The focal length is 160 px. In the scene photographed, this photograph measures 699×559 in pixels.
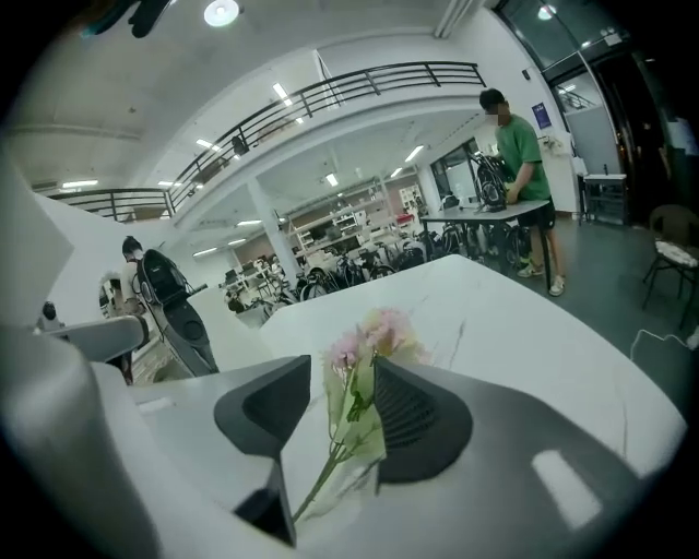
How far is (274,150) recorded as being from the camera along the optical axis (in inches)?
86.86

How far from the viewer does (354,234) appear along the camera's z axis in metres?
2.70

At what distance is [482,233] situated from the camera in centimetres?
169.4

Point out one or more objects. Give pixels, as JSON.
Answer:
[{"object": "flowers", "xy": [366, 340]}]

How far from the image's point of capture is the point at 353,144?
8.872ft

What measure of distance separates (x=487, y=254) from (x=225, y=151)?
192.84 inches

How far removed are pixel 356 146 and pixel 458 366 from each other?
3844mm

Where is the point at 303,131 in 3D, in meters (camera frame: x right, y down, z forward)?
(-0.672, -2.231, 2.037)

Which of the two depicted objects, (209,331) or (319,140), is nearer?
(209,331)

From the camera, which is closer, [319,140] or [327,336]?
[327,336]

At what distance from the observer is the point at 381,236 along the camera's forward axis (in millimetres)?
3278

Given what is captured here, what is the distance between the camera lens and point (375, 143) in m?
2.92

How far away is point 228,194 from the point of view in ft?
8.29

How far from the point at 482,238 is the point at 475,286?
6.756 feet

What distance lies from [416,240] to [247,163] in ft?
10.07

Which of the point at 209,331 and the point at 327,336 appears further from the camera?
the point at 327,336

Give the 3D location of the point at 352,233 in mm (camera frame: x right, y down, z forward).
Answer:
(97, -710, 2726)

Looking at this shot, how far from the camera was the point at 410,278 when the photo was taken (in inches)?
18.26
